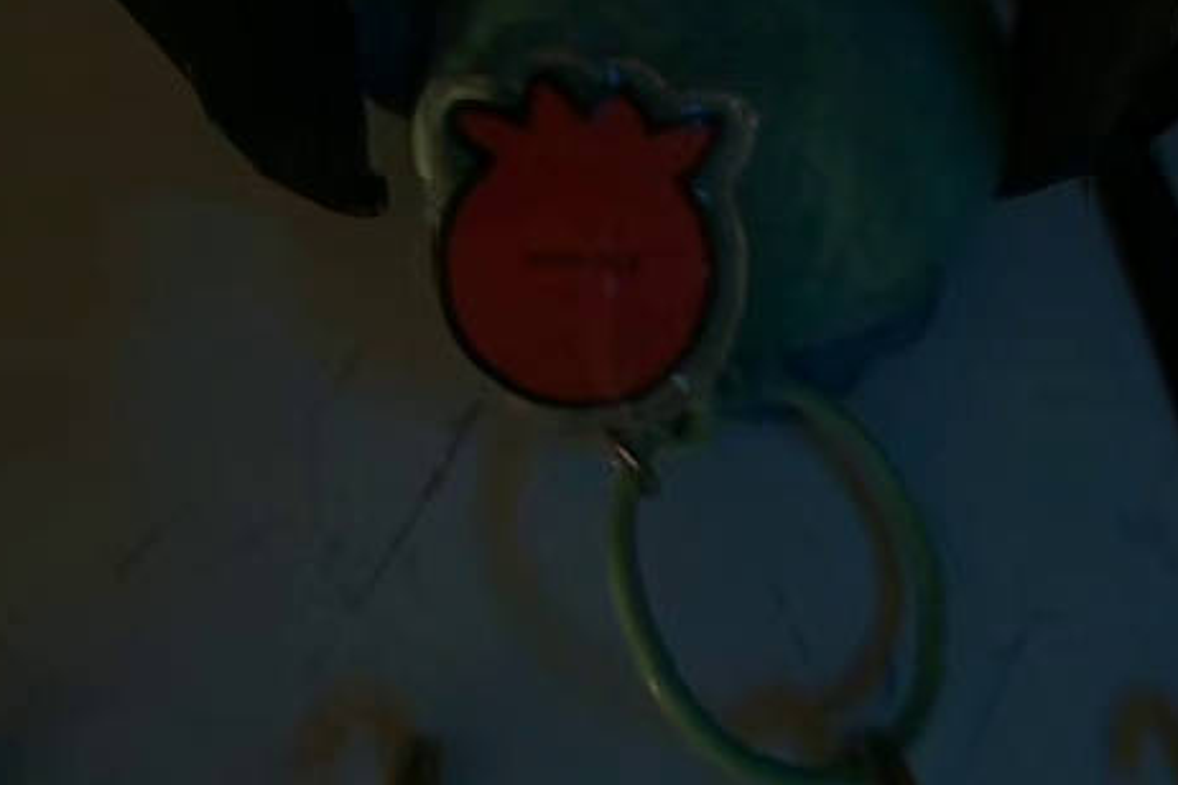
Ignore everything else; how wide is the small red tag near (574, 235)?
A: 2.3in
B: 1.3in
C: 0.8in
C
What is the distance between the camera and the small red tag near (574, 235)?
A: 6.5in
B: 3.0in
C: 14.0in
B
